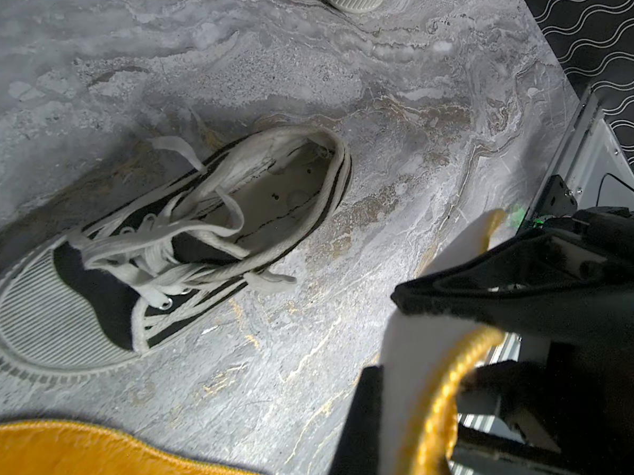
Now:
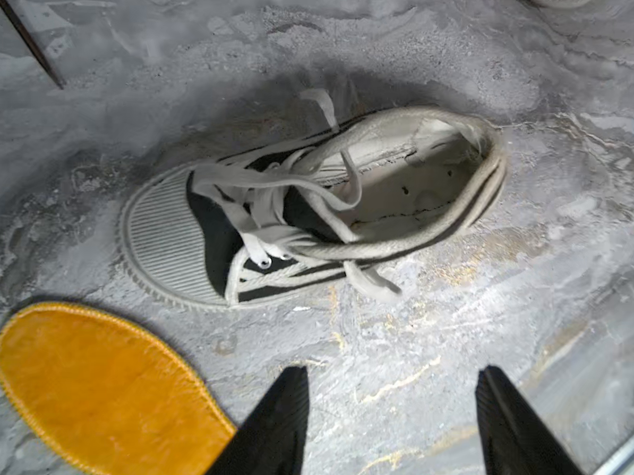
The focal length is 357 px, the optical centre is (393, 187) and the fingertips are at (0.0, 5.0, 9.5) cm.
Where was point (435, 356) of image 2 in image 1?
[336, 317]
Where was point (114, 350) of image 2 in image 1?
[16, 454]
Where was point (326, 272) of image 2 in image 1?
[228, 289]
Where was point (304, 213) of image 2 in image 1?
[196, 249]
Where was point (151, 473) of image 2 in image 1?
out of view
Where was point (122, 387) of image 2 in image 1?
out of view
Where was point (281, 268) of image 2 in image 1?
[183, 302]
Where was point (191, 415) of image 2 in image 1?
[130, 468]
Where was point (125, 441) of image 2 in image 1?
out of view
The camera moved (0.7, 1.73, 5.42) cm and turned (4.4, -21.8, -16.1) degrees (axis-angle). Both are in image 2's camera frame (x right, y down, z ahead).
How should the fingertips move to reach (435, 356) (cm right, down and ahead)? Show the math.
Match in image 1: (336, 317)
Lens distortion: small, but non-square pixels can throw off triangulation
Depth by eye ~ 27.0 cm
Right of the camera ~ 3.2 cm
Down from the camera ~ 12.0 cm
Offset = (right, down, depth) - fingertips = (3.2, 12.0, 27.0) - (0.0, 5.0, 9.5) = (3.2, 7.0, 17.5) cm
Between the fingers? no
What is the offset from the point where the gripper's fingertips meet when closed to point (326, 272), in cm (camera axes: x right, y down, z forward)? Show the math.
Match in image 1: (228, 289)
Lens distortion: small, but non-square pixels can throw off triangulation
Depth by eye ~ 20.6 cm
Right of the camera ~ -3.8 cm
Down from the camera ~ 4.6 cm
Offset = (right, down, depth) - fingertips = (-3.8, 4.6, 20.6) - (0.0, 5.0, 9.5) = (-3.8, -0.4, 11.1) cm
Between the fingers? no
